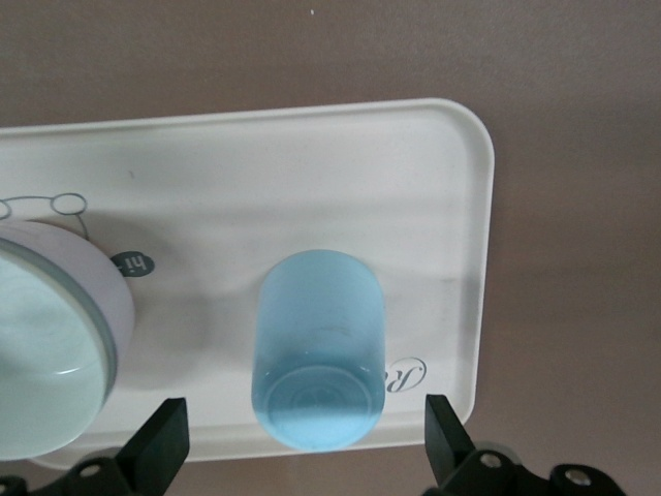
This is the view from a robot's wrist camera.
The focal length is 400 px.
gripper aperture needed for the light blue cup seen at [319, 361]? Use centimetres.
I'd estimate 5.9 cm.
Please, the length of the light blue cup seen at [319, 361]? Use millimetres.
102 mm.
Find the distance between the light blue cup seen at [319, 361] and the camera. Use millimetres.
158 mm, roughly.
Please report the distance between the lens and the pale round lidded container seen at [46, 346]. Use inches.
Depth: 9.0 in.
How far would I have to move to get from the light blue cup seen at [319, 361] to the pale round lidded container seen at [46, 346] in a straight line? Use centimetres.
Best guess: 17.4 cm.
